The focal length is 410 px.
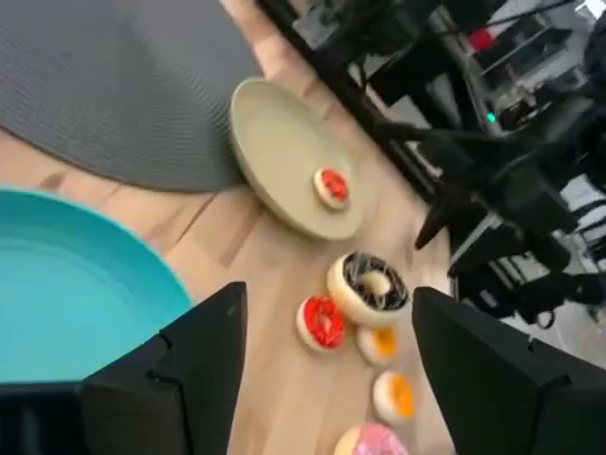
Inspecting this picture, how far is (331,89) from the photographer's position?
2.062 feet

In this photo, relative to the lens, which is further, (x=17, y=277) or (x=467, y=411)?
(x=17, y=277)

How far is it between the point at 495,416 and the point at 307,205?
36.3 cm

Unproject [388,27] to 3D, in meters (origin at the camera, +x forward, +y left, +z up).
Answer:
(0.569, -0.118, 0.278)

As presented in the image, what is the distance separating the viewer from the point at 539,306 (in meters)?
0.76

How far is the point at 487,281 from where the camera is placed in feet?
2.47

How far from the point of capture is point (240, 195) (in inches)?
14.89

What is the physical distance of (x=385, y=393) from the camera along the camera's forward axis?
0.35m

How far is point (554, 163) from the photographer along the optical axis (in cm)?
36.4

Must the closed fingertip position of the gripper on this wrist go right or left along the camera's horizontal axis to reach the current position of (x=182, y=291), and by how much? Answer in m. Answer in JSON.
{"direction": "left", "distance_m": 0.084}

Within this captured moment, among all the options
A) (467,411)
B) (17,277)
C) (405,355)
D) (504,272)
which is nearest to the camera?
(467,411)

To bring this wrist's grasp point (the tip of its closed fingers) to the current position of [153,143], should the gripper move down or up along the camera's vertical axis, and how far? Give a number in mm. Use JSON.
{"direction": "up", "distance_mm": 89}

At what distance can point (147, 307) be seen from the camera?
9.73 inches

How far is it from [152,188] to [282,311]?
142mm

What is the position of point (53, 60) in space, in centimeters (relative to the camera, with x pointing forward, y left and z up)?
(30.7, 18.9, 12.7)

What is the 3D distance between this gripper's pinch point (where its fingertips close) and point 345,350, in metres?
0.27

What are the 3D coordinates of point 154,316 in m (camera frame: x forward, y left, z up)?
(0.247, 0.090, -0.054)

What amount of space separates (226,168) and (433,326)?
1.039 feet

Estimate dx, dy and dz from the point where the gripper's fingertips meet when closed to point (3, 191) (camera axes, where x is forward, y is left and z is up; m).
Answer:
(0.091, 0.158, 0.038)

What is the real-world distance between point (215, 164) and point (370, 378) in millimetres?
240

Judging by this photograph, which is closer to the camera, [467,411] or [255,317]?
[467,411]

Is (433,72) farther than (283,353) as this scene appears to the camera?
Yes

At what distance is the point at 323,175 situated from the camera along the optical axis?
1.500ft

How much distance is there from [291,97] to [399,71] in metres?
0.44

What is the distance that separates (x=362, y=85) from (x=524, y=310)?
516 millimetres

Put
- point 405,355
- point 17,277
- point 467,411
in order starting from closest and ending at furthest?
point 467,411 < point 17,277 < point 405,355

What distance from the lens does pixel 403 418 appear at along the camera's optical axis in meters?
0.35
